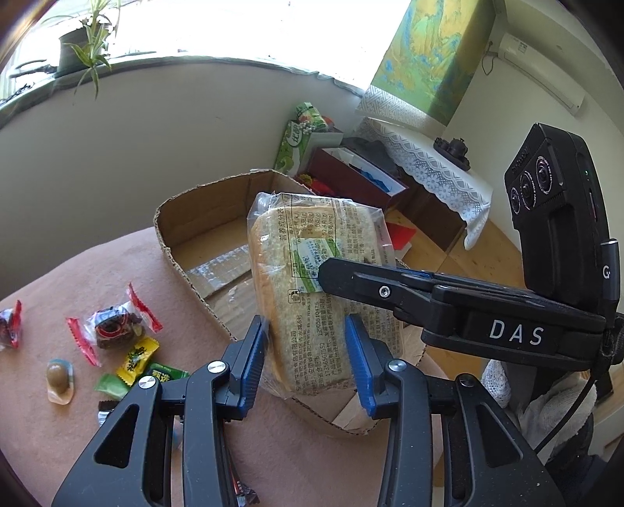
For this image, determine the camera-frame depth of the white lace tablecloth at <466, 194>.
approximately 0.786 meters
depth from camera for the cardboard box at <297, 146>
approximately 0.755 meters
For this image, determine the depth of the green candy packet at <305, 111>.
approximately 0.694 meters
